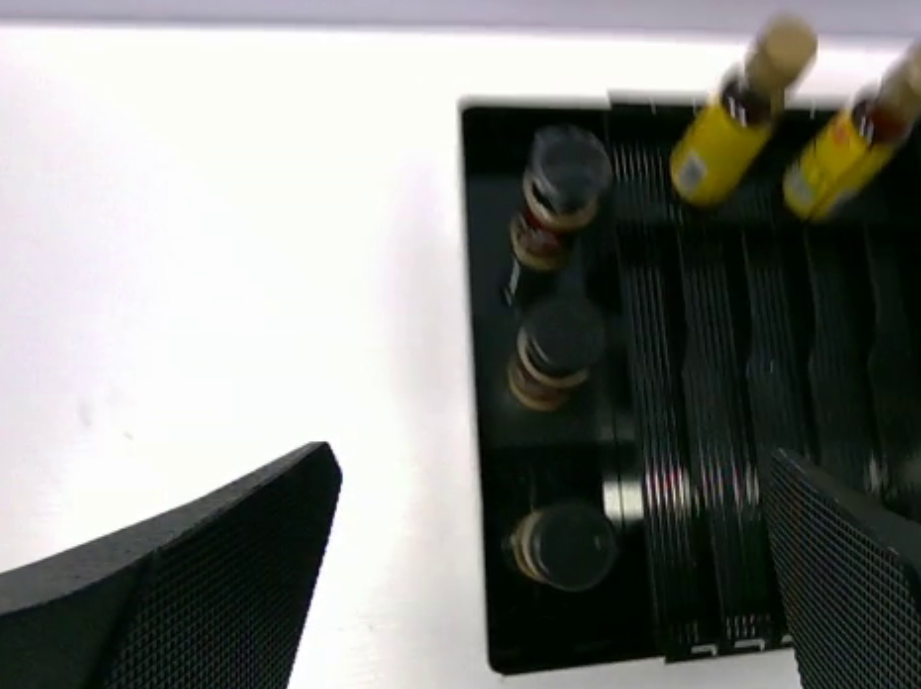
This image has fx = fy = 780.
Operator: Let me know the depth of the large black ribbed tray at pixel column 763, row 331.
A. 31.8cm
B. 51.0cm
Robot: B. 51.0cm
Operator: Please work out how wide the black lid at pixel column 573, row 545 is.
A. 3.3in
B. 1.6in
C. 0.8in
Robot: B. 1.6in
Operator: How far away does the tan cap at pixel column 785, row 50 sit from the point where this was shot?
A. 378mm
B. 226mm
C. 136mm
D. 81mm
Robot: A. 378mm
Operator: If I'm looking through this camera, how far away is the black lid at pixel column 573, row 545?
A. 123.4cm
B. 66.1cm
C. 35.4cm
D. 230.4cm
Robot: C. 35.4cm
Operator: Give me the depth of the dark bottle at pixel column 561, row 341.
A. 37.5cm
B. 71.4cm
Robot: A. 37.5cm
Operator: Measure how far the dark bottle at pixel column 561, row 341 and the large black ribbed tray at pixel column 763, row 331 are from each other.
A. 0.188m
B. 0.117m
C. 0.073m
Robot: A. 0.188m
